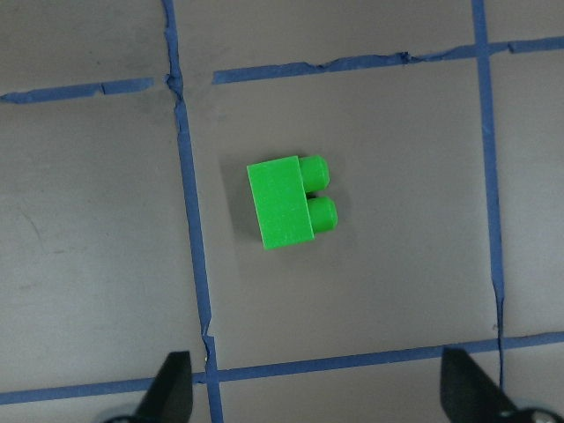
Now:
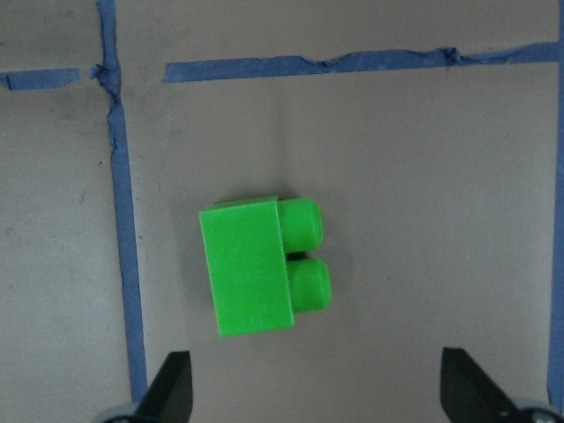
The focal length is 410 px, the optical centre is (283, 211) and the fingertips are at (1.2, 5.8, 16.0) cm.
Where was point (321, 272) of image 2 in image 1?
[329, 205]
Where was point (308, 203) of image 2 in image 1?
[318, 158]
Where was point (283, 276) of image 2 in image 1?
[305, 206]
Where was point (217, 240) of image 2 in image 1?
[259, 183]
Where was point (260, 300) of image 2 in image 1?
[290, 222]
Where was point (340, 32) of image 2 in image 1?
[330, 45]
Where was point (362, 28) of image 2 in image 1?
[345, 42]
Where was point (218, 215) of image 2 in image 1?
[259, 167]
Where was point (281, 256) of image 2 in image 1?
[303, 192]
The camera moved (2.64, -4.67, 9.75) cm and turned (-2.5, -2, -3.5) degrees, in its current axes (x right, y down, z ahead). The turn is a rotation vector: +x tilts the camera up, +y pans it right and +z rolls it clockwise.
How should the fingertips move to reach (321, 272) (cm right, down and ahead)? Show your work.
Match in image 1: (329, 205)
Lens distortion: small
Corrected for the turn = (329, 205) rotated by (2.5, 2, 3.5) degrees = (344, 190)
Disparity in y = 190 - 272 = -82 px
Pixels from centre = 190 - 211 = -21 px
Depth = (focal length * move down - pixels from centre * move ahead) / disparity = (410 * (-4.67) - (-21) * 9.75) / (-82) = (-1914.7 - (-204.75)) / (-82) = -1709.95 / (-82) = 20.9 cm
Right of the camera = (x - centre x) * depth / focal length = (321 - 283) * 20.9 / 410 = 1.9 cm
Down from the camera = (y - centre y) * depth / focal length = (272 - 211) * 20.9 / 410 = 3.1 cm
From the fingertips = (right, down, depth) - fingertips = (1.9, 3.1, 20.9) - (1.2, 5.8, 16.0) = (0.7, -2.7, 4.9) cm
Is that point where the fingertips would close? no
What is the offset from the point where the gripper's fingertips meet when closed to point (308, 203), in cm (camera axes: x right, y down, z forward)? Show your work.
Match in image 1: (318, 158)
Lens distortion: small
Corrected for the turn = (318, 158) rotated by (2.5, 2, 3.5) degrees = (336, 142)
Disparity in y = 142 - 203 = -61 px
Pixels from centre = 142 - 211 = -69 px
Depth = (focal length * move down - pixels from centre * move ahead) / disparity = (410 * (-4.67) - (-69) * 9.75) / (-61) = (-1914.7 - (-672.75)) / (-61) = -1241.95 / (-61) = 20.4 cm
Right of the camera = (x - centre x) * depth / focal length = (308 - 283) * 20.4 / 410 = 1.2 cm
Down from the camera = (y - centre y) * depth / focal length = (203 - 211) * 20.4 / 410 = -0.4 cm
From the fingertips = (right, down, depth) - fingertips = (1.2, -0.4, 20.4) - (1.2, 5.8, 16.0) = (0.0, -6.2, 4.4) cm
Is that point where the fingertips would close? no
